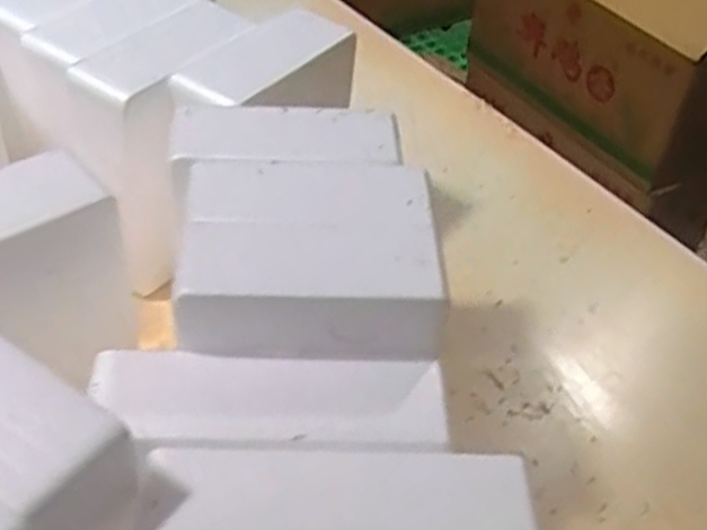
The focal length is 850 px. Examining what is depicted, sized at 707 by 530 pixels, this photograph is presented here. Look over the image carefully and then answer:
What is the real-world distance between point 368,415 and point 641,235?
573 millimetres

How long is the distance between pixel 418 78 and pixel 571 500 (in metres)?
0.671

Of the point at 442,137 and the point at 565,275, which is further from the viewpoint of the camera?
the point at 442,137

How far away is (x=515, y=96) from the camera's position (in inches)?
80.38

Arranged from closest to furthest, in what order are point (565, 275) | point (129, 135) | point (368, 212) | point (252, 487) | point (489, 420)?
point (252, 487) → point (368, 212) → point (129, 135) → point (489, 420) → point (565, 275)

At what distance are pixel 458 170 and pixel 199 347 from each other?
0.563 m

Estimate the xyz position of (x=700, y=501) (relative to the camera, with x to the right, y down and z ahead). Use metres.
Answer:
(0.311, 0.211, 0.758)

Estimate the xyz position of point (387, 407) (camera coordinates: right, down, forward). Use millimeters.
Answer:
(23, 95, 565)

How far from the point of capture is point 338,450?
1.785 ft

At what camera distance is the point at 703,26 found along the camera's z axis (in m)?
1.565

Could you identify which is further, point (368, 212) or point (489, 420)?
point (489, 420)

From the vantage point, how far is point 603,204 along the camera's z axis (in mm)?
1043

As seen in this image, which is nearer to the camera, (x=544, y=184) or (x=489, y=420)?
(x=489, y=420)

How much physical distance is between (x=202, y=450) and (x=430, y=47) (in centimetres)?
216.4

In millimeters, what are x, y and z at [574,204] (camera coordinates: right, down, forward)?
(273, -75, 1048)

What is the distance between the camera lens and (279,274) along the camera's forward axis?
56.2 cm

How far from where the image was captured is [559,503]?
736 mm

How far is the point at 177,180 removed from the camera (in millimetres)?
657

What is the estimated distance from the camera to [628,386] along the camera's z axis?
85.4cm

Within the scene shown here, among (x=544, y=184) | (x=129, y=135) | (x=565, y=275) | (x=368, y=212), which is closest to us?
(x=368, y=212)

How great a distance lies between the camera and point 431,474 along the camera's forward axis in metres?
0.545

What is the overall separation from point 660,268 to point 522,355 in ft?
0.766

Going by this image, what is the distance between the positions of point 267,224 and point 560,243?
509 mm
